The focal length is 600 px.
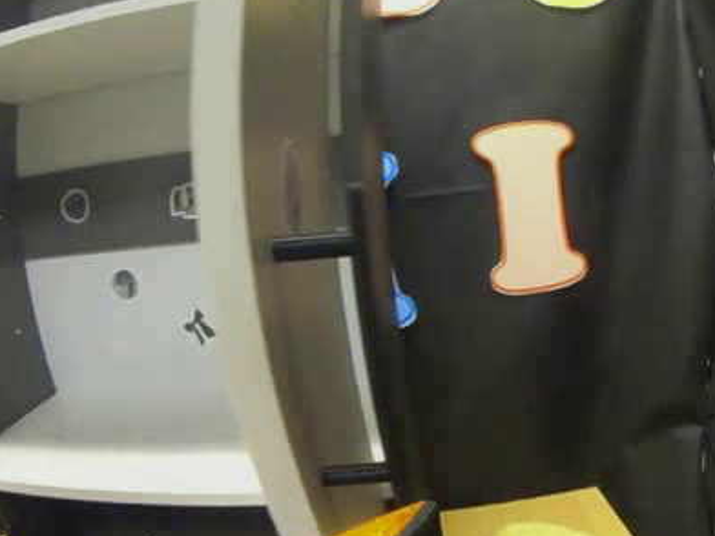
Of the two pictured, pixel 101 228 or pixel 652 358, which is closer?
pixel 101 228

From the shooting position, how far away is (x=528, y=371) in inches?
36.03

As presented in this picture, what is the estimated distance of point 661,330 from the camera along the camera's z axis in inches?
35.21

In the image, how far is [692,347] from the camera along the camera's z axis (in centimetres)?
87.5

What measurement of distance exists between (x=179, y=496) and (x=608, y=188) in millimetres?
813

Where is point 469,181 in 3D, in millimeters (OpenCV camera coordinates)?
(168, -150, 883)

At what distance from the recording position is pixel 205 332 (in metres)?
0.75

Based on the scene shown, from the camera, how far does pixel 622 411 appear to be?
92.9 centimetres

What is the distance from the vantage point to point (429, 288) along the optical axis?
35.21 inches

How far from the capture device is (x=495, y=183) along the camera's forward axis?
88.5cm

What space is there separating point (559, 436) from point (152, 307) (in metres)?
0.69

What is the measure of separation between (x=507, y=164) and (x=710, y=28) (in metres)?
0.45

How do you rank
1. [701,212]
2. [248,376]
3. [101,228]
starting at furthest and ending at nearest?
[701,212] > [101,228] > [248,376]

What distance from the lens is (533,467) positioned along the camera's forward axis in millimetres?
934

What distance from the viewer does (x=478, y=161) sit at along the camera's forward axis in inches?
34.75

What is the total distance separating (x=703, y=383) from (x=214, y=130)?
0.99 metres

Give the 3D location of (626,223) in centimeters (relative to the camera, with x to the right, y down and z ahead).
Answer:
(44.4, -8.7, 90.6)

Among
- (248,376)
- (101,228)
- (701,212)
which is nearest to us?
(248,376)

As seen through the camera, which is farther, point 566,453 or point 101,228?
point 566,453

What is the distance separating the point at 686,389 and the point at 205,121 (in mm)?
982

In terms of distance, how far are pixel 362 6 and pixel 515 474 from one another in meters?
0.86

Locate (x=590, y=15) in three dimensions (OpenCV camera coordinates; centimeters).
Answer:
(36.6, -50.2, 87.8)

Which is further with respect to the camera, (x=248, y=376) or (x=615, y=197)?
(x=615, y=197)
